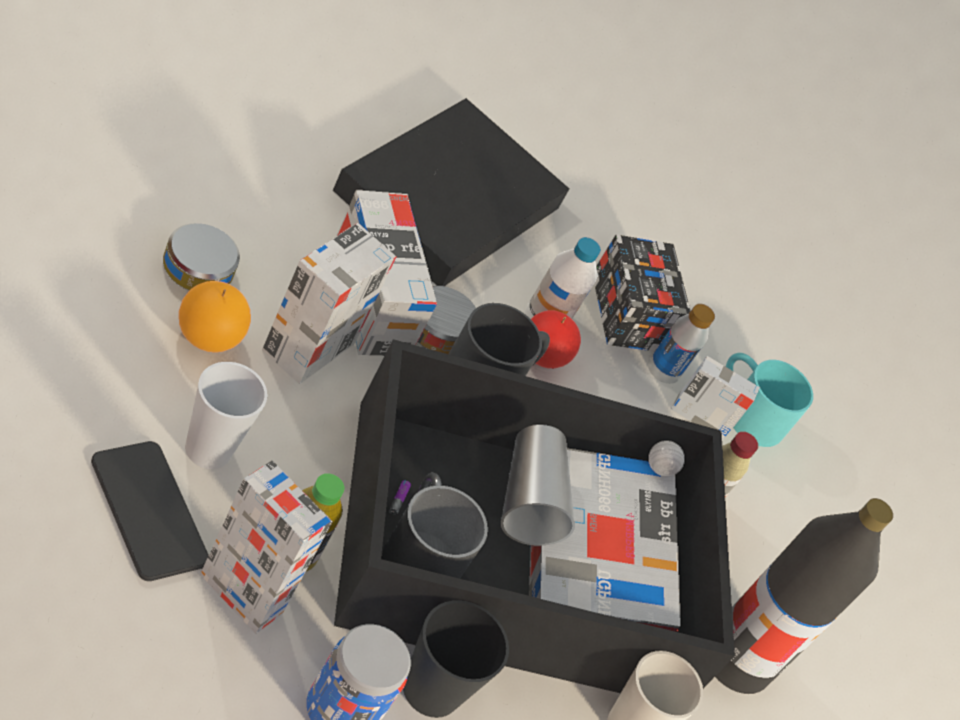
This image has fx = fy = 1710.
Between the cup located at <539, 489> and the bottle located at <681, 344>, how far is it?
0.39 meters
Estimate depth: the mug located at <440, 529>.
1.87 meters
What's the range from the camera to the can located at <200, 255>?
1.97 meters
Next: the cup located at <539, 489> or the surface at <325, 85>, which is closer to the camera?
The cup located at <539, 489>
Under 5 meters from the camera, the bottle located at <681, 344>? Reply YES or NO.
YES
Quick one: depth of the surface at <763, 477>?
2.12 meters
